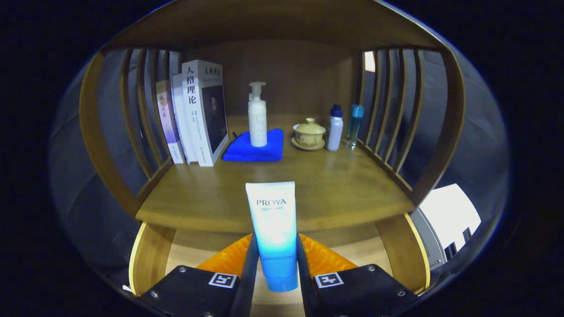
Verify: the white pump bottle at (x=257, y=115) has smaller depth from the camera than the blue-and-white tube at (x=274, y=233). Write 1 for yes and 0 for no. 0
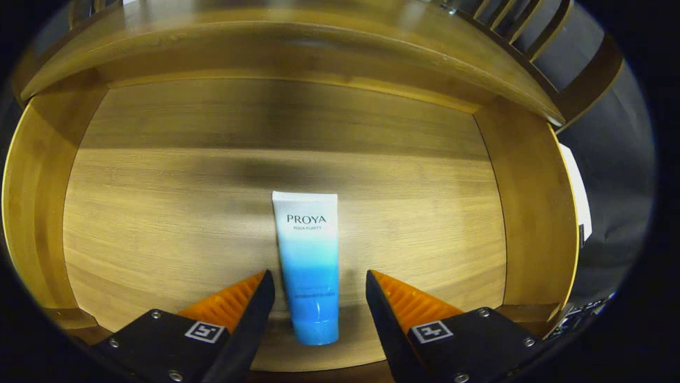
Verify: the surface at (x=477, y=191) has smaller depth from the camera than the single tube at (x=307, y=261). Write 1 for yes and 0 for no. 0
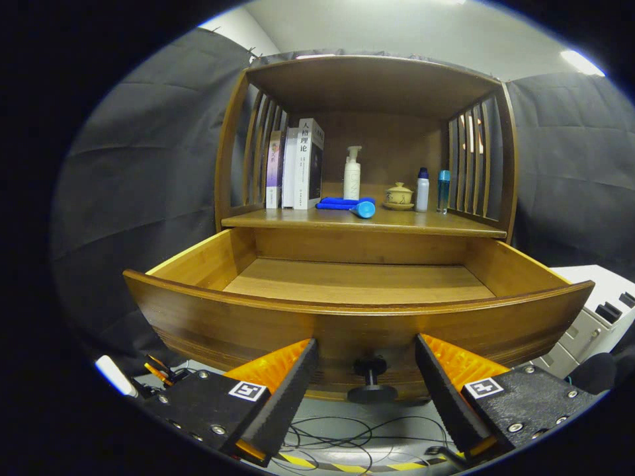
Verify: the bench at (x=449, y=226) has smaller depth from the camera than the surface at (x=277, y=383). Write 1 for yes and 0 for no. 0
